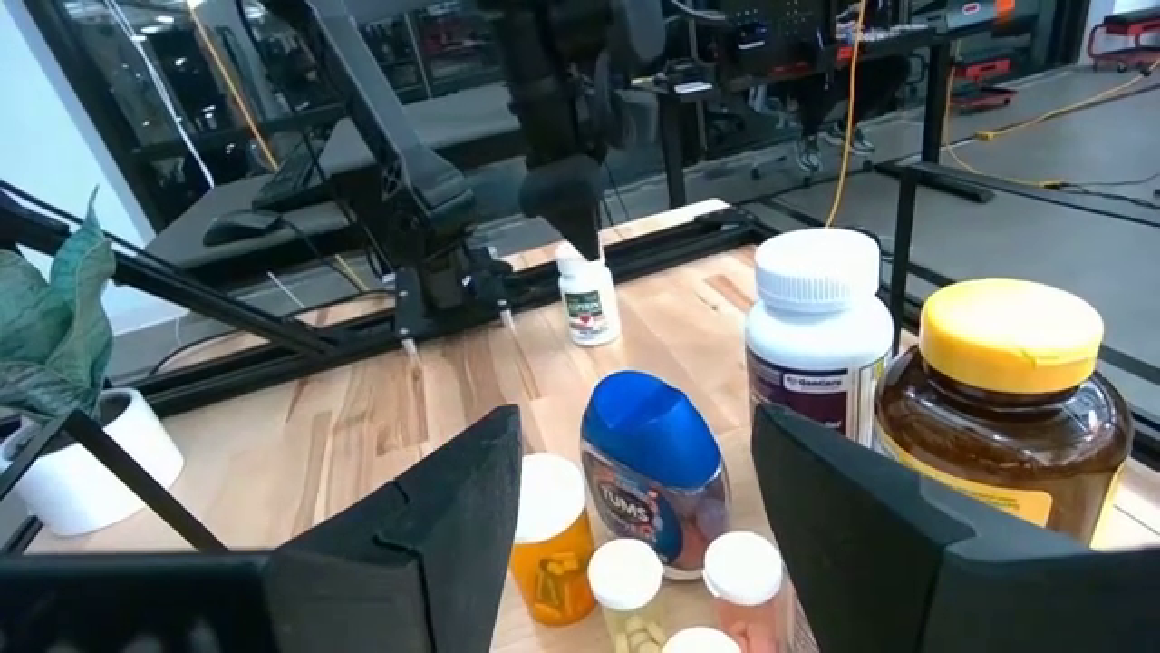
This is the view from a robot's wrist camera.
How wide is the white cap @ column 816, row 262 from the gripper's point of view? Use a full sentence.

Measured across, the white cap @ column 816, row 262 comes to 48 mm.

